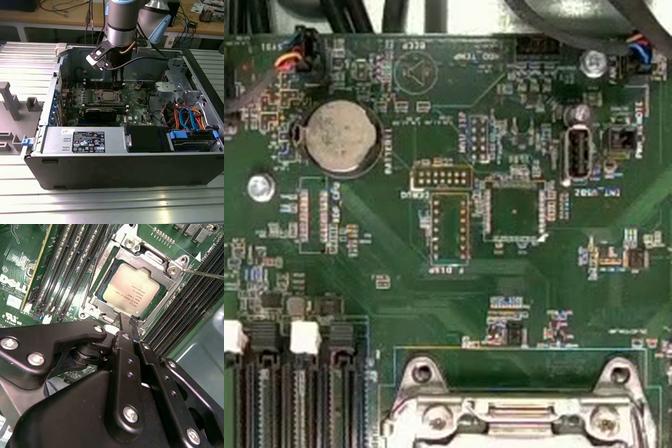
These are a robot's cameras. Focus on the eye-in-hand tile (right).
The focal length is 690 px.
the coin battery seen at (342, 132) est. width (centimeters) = 2.1
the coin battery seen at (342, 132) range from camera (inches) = 7.5
